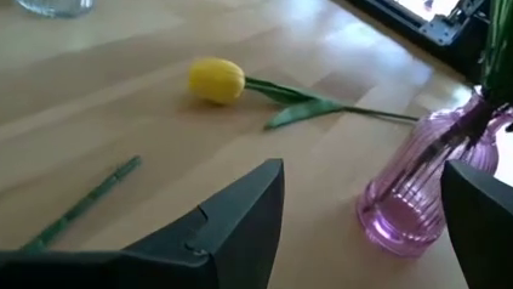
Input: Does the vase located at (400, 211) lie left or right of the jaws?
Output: right
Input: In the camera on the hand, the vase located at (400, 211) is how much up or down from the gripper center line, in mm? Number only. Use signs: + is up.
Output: -104
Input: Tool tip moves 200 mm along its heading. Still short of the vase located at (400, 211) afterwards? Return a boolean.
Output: False
